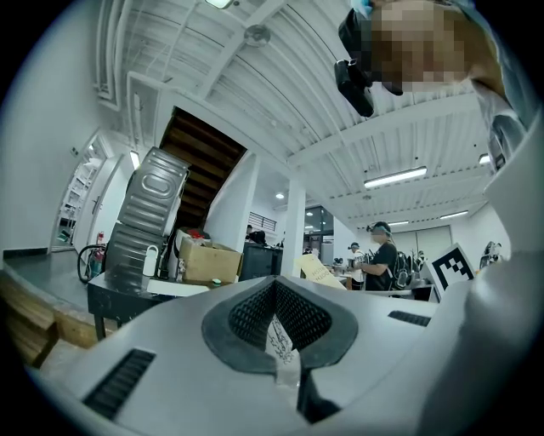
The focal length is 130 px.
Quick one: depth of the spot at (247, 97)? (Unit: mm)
1279 millimeters
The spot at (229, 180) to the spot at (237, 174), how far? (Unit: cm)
34.3 centimeters
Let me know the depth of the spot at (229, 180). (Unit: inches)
101.7 inches
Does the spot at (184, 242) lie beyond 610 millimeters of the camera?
yes
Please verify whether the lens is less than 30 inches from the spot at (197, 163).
no
